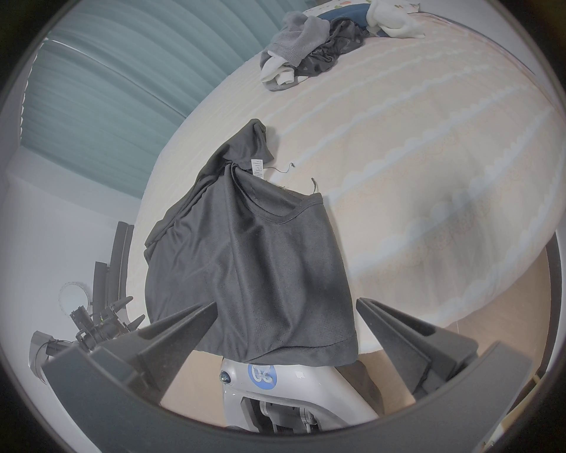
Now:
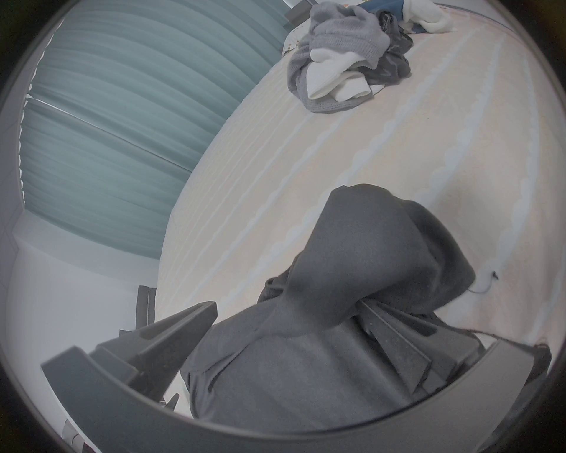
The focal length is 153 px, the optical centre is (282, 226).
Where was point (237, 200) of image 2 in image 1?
[211, 139]
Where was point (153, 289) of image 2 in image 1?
[131, 227]
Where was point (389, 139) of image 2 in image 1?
[284, 109]
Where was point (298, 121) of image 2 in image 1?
[258, 94]
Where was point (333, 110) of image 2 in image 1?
[274, 90]
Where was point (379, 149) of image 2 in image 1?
[277, 113]
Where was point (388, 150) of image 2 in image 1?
[280, 114]
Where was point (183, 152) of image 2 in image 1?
[182, 99]
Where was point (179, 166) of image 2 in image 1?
[176, 111]
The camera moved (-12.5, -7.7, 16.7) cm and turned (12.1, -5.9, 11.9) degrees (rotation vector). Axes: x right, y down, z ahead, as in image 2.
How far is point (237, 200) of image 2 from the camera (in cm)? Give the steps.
Same point in image 1: (211, 139)
Lens distortion: too large to triangulate
Estimated depth ≈ 31.0 cm
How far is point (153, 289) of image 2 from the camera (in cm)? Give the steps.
Same point in image 1: (131, 227)
Lens distortion: too large to triangulate
Estimated depth ≈ 168.7 cm
